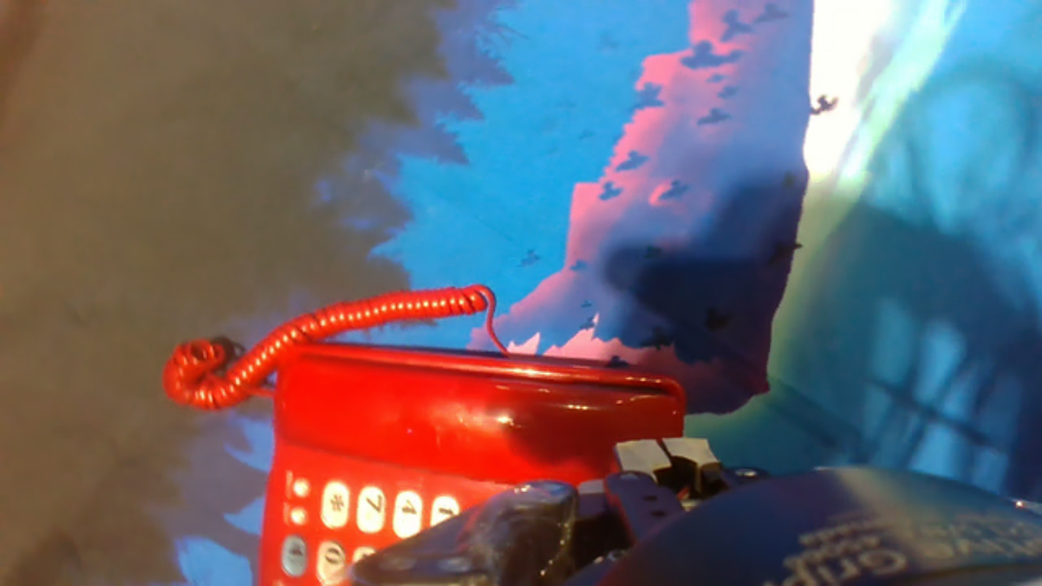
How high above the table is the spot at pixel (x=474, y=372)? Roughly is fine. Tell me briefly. It's 43 millimetres up.
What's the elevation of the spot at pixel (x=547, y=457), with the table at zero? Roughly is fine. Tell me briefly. It's 60 millimetres up.
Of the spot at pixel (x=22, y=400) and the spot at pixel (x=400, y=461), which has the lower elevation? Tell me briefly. It's the spot at pixel (x=22, y=400).
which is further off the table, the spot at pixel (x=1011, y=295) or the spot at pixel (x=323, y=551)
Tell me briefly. The spot at pixel (x=323, y=551) is higher.
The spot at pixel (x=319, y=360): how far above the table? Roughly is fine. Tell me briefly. It's 26 millimetres up.
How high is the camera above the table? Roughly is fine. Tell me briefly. The camera is at 396 millimetres.
